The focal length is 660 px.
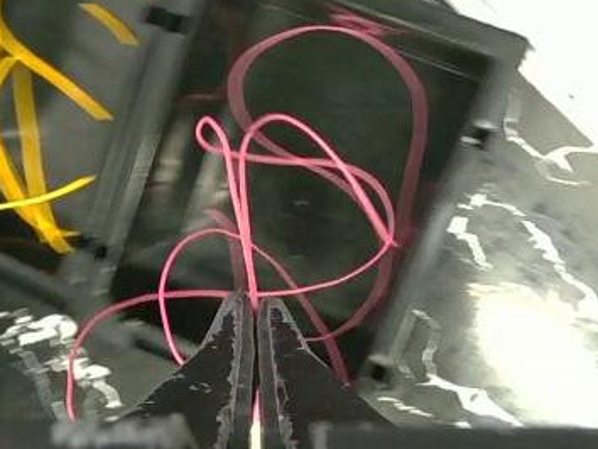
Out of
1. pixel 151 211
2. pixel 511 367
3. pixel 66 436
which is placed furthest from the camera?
pixel 511 367

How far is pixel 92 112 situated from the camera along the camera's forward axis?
1.050ft

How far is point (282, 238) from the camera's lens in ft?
1.035

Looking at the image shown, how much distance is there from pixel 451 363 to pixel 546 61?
0.148m

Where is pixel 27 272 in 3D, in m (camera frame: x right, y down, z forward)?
(-0.124, 0.022, 0.296)

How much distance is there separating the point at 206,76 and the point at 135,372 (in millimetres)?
160

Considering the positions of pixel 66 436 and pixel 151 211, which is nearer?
pixel 66 436

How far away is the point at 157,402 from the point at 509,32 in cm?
17.5

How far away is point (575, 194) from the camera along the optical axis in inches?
11.62

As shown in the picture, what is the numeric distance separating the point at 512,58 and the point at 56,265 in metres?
0.214

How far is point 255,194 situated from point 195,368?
0.217 meters

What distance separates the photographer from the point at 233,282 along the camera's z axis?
1.058 ft

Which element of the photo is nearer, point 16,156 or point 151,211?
point 151,211

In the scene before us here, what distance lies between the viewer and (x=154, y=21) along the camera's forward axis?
232 millimetres

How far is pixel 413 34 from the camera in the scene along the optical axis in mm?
226

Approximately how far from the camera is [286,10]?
0.298 m

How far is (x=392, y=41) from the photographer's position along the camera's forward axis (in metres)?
0.287

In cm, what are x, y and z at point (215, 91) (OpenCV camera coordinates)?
(-3.9, -6.1, 30.3)

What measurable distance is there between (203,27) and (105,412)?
0.704 ft

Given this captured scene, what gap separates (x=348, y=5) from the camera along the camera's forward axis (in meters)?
0.222

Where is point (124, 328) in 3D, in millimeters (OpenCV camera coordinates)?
(-77, 46, 288)

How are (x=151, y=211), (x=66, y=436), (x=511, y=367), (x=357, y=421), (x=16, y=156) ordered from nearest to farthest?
(x=66, y=436) < (x=357, y=421) < (x=151, y=211) < (x=511, y=367) < (x=16, y=156)
